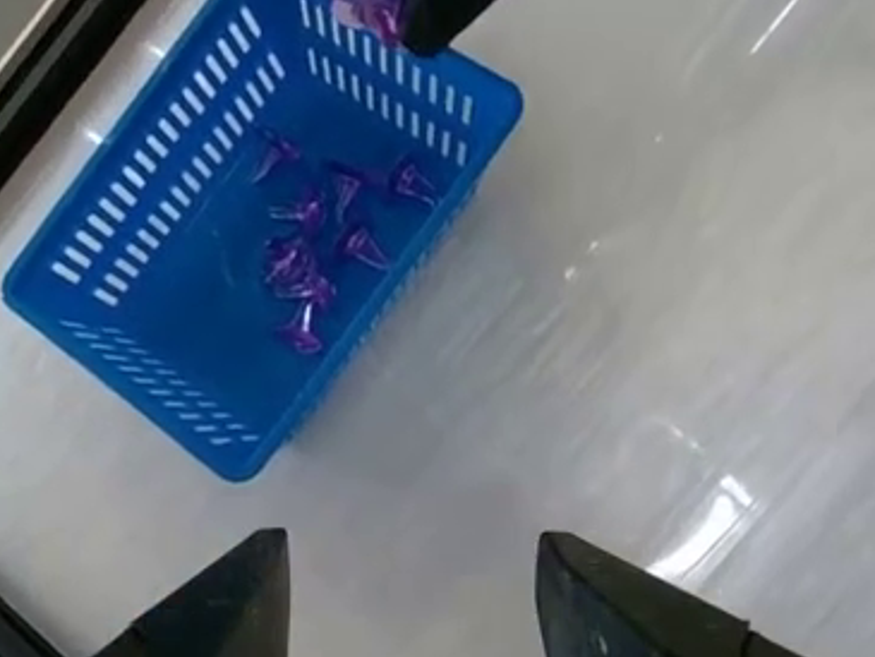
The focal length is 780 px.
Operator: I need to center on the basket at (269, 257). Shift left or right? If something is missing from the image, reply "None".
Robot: left
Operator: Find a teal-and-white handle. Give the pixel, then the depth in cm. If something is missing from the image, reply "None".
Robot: None
